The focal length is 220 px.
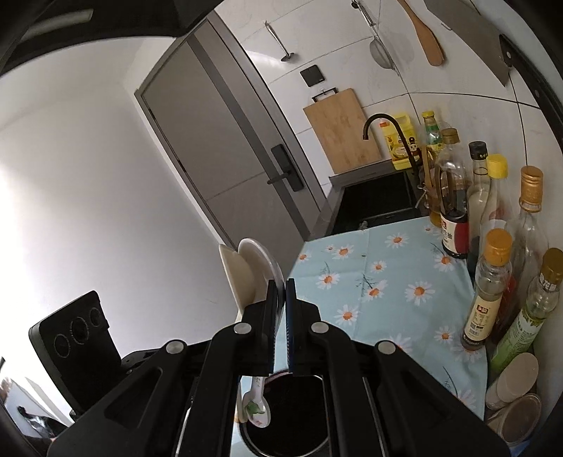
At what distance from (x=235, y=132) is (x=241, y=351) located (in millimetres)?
1254

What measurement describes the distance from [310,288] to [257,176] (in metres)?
0.900

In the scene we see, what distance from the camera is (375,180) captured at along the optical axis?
90.1 cm

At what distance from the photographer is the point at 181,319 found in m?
1.312

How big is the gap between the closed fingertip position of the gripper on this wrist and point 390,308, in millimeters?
328

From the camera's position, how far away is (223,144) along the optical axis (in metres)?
1.205

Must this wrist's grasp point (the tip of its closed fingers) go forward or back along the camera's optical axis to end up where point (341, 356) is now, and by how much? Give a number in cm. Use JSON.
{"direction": "back", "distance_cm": 6.7}

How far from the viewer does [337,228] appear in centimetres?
71.4

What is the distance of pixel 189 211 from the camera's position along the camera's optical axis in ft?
5.067

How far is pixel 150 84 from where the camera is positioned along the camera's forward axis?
3.496 feet

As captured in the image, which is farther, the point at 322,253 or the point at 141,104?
the point at 141,104

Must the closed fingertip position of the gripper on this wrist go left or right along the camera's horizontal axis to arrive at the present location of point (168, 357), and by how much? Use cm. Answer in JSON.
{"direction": "left", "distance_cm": 3.8}

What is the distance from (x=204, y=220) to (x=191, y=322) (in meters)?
0.791

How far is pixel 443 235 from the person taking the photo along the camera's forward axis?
0.370 m

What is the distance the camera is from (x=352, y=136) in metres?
0.880

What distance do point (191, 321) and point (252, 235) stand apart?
785 millimetres

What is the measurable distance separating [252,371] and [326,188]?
112.9cm

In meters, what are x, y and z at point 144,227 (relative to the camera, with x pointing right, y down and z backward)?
(-0.888, -0.038, -1.225)

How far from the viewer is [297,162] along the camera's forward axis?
1.103 meters

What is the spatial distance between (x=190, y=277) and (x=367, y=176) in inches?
51.92

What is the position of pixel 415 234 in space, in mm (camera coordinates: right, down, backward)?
(349, 3, -478)

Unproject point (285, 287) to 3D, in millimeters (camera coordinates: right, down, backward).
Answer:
(3, 29, -116)

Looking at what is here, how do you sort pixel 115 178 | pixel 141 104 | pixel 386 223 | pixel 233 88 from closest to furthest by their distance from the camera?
pixel 386 223, pixel 233 88, pixel 115 178, pixel 141 104

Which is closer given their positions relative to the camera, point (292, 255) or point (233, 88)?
point (233, 88)

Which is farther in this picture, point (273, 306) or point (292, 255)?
point (292, 255)

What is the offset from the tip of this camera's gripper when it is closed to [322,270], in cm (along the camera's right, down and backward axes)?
(11.4, 6.2, -43.4)

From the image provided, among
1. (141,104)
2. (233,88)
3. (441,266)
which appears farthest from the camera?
(141,104)
